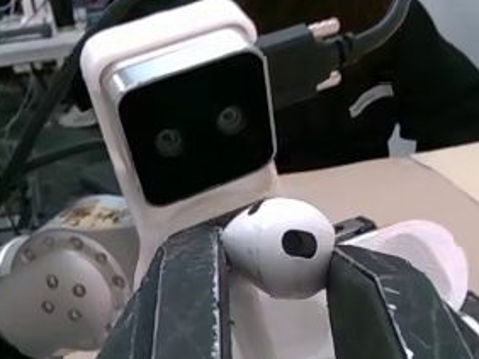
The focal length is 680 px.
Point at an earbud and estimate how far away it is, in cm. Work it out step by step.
Pixel: (279, 244)
Edges: (266, 294), (287, 199)
Apparent size = sqrt((287 - 266)^2 + (294 - 199)^2) = 97 px
Physical size ≈ 1.5 cm
Depth = focal length * physical size / apparent size = 680 * 1.5 / 97 = 10.5 cm
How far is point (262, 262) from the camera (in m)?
0.098
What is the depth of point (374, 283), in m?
0.079
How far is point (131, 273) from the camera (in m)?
0.273
